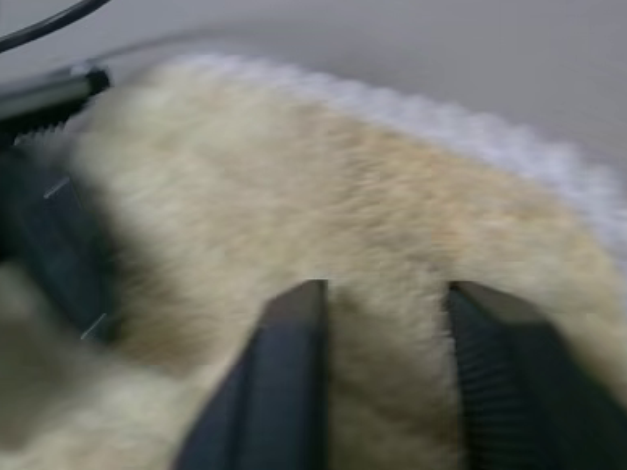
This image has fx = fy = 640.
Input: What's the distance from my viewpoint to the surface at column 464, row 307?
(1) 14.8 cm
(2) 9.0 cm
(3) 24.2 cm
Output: 2
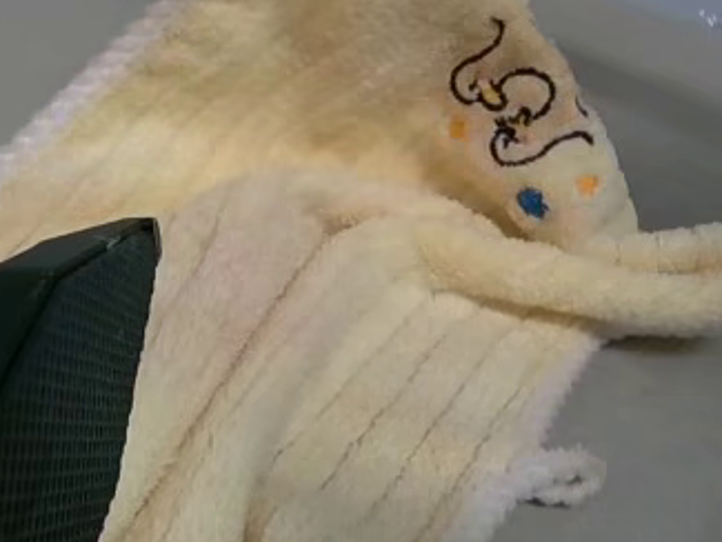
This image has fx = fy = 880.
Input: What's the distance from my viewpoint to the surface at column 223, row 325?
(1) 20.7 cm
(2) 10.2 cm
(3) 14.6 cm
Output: 1
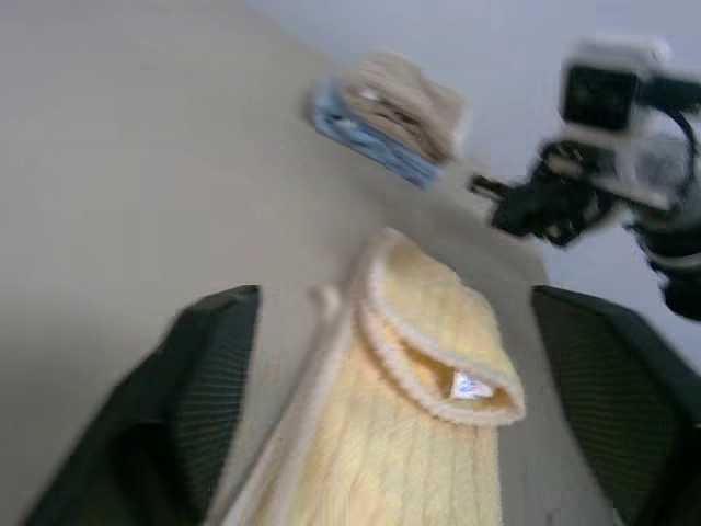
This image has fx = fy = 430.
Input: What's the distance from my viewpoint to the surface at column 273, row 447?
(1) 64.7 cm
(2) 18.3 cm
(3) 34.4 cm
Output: 2
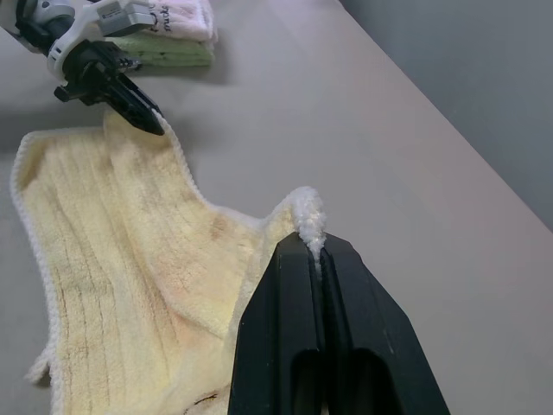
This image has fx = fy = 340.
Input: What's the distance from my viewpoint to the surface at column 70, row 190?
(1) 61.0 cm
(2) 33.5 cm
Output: 2
